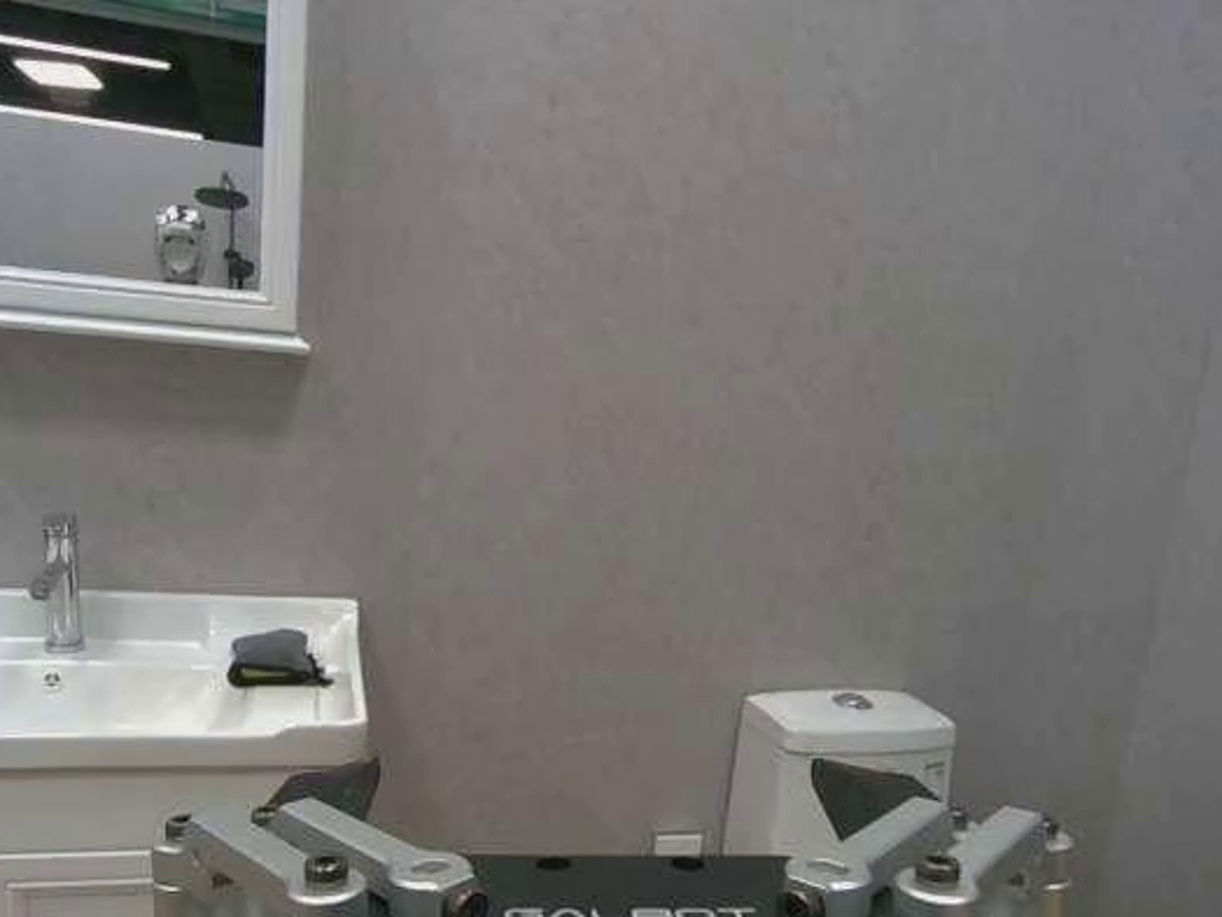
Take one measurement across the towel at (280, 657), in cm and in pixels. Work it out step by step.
Physical span ~ 8.7 cm
Edges: (231, 659), (312, 656)
Span in the image = sqrt((312 - 231)**2 + (659 - 656)**2) = 81 px
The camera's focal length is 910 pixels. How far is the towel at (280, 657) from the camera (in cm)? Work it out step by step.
Distance = focal length * physical span / span in the image = 910 * 8.7 / 81 = 97.7 cm
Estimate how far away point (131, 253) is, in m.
1.024
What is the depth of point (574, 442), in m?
1.175
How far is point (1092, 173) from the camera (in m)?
1.214
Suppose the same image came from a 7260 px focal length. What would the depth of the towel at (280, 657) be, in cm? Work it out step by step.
Distance = focal length * physical span / span in the image = 7260 * 8.7 / 81 = 779.8 cm
